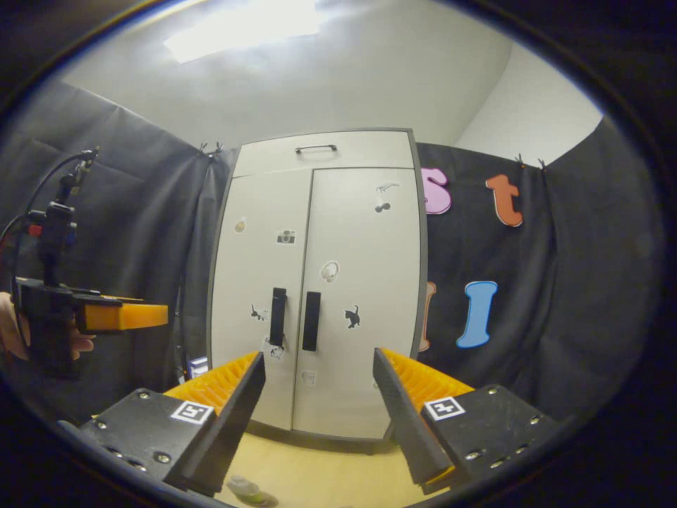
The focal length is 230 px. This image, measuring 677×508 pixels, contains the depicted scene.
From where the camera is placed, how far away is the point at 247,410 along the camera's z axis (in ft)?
0.29

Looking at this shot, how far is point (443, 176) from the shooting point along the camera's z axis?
0.87 m

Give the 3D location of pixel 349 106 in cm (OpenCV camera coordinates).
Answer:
(14.8, -160.3, 173.3)

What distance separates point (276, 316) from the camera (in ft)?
1.52

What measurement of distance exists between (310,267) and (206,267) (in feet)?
1.97

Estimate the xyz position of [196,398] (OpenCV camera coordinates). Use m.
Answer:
(-0.066, 0.080, 0.071)

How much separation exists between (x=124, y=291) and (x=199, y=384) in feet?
2.95

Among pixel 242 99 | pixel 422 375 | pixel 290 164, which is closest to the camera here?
pixel 422 375

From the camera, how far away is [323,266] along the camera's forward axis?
492mm

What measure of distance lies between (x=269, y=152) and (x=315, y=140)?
0.15 m

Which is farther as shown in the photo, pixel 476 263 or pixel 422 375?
pixel 476 263

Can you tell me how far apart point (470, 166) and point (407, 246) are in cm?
76.3

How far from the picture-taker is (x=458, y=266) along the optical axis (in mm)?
814

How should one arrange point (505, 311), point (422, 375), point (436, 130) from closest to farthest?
point (422, 375)
point (505, 311)
point (436, 130)

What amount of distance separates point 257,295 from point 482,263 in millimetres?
850

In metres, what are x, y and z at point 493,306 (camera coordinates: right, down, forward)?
(0.667, 0.244, 0.776)

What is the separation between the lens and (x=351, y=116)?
1.88 m

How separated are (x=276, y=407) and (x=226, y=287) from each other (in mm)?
382

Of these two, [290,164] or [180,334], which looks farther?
[180,334]

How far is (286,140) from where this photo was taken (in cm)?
60.2

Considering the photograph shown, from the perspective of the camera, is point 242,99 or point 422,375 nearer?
point 422,375

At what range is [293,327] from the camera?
1.538 ft

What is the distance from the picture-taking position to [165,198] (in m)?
0.71
